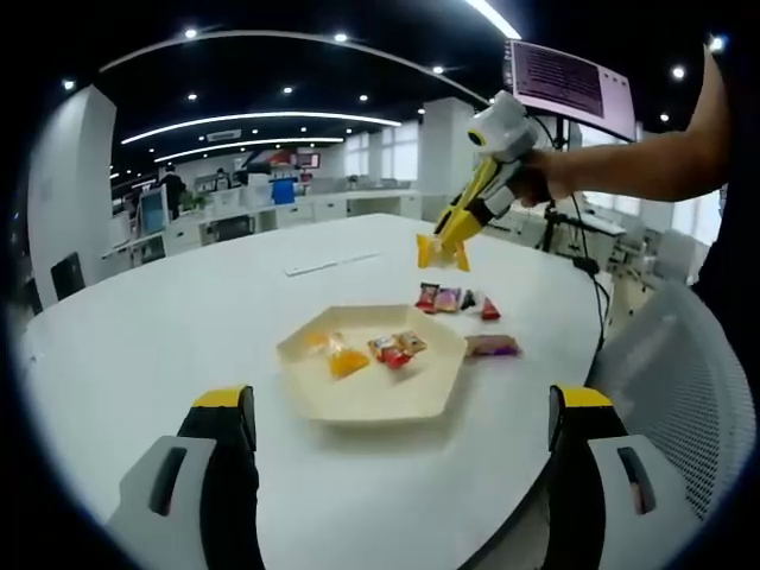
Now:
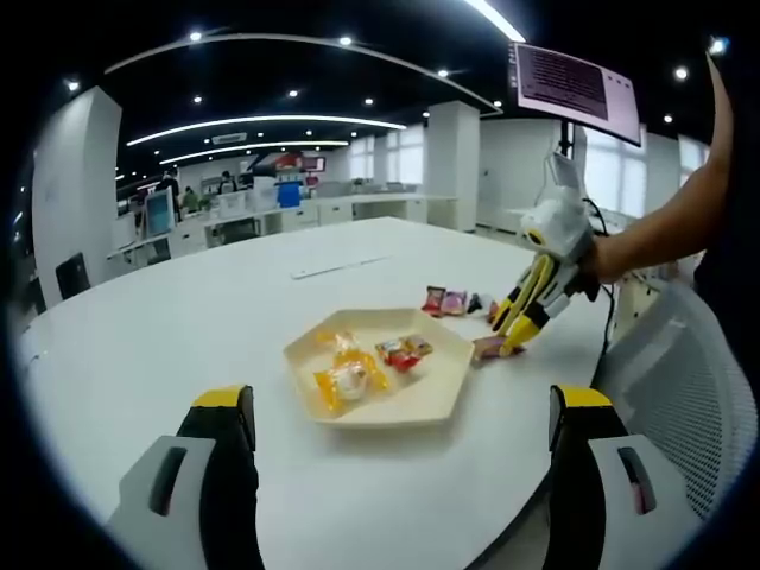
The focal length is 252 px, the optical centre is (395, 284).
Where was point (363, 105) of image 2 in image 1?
[358, 101]
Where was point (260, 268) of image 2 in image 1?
[254, 266]
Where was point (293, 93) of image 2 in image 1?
[288, 90]
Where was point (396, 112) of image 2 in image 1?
[390, 108]
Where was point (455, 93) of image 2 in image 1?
[450, 89]
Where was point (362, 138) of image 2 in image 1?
[357, 134]
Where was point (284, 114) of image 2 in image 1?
[278, 111]
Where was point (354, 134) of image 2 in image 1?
[349, 131]
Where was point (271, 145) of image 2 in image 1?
[265, 142]
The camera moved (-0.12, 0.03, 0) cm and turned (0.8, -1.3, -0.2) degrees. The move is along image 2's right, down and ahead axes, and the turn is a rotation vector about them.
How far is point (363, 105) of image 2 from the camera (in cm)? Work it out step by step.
Same point in image 1: (358, 101)
Lens distortion: too large to triangulate
Estimated depth ≈ 416.0 cm
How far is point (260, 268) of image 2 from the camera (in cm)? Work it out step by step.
Same point in image 1: (254, 266)
Lens distortion: too large to triangulate
Estimated depth ≈ 63.0 cm
